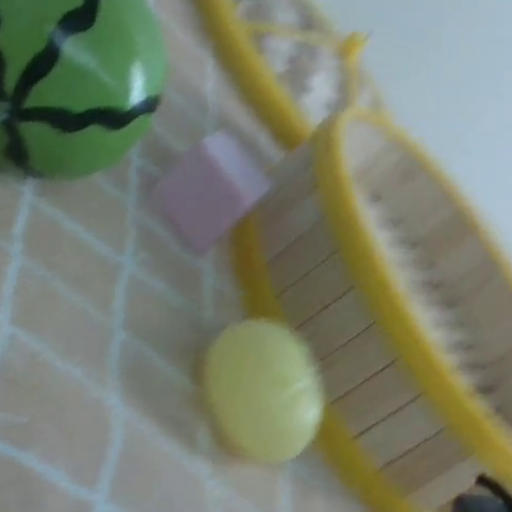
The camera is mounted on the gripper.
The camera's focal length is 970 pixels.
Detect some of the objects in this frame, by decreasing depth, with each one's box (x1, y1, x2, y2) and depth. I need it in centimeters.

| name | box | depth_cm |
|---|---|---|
| pink block | [152, 132, 270, 253] | 41.0 |
| pale yellow ball | [202, 319, 325, 463] | 35.9 |

